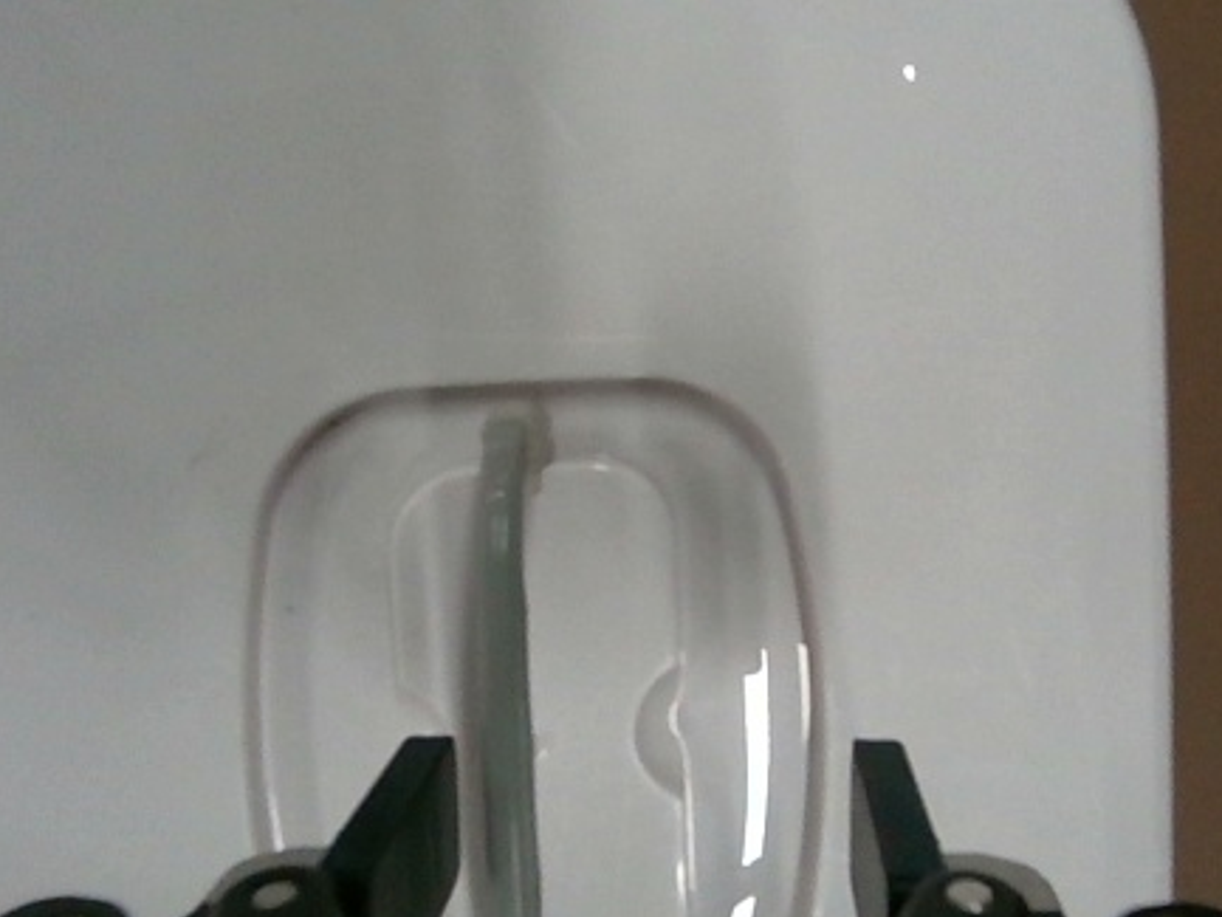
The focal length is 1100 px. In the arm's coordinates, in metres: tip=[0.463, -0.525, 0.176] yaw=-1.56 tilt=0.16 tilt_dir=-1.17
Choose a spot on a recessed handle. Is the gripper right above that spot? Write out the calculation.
Recessed handle: at (509, 689)
Going straight down, the gripper lands at: (639, 769)
Error right in the picture ≈ -0.022 m
Error up in the picture ≈ 0.016 m
Picture right, in the arm's axes = (cos(yaw), sin(yaw)) = (cos(-1.56), sin(-1.56)) = (0.011, -1.000)
Picture up, in the arm's axes = (-sin(yaw), cos(yaw)) = (1.000, 0.011)
Move = error right * picture right + error up * picture up = -0.022 * (0.011, -1.000) + 0.016 * (1.000, 0.011) = (0.016, 0.022) m
Target = tip + move = (0.463, -0.525) + (0.016, 0.022) = (0.479, -0.503) m
Length of the move = sqrt(0.016^2 + 0.022^2) = 0.027 m
Lined up (within 0.02 m)? 0.027 >= 0.02, so no
